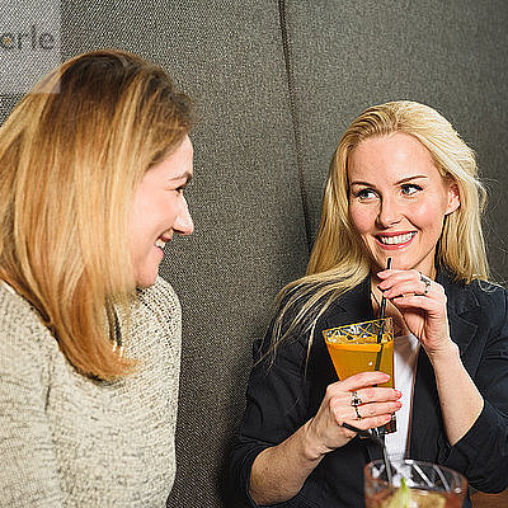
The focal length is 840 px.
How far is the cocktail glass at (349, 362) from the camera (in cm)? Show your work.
Edges: (365, 321), (384, 434)
Actual span ≈ 20.2 cm
Span in pixels = sqrt((384 - 365)^2 + (434 - 321)^2) = 115 px
Distance = focal length * actual span / span in pixels = 840 * 20.2 / 115 = 147.5 cm
